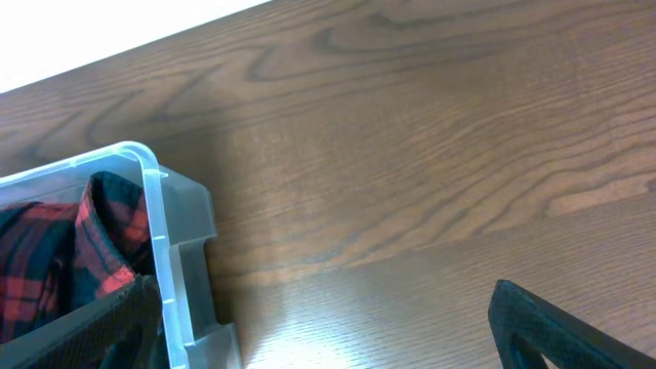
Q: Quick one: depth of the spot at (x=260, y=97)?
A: It's roughly 16.3 in from the lens.
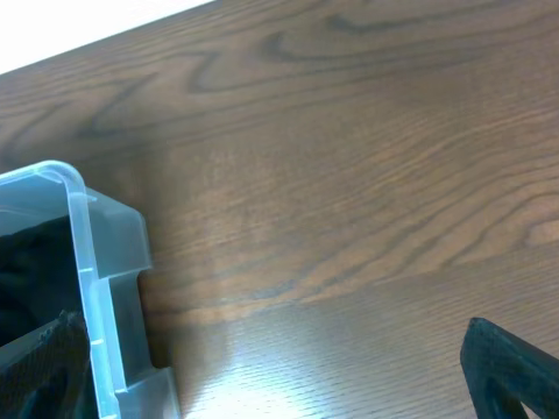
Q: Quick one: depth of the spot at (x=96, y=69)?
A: It's roughly 17.2 in from the lens.
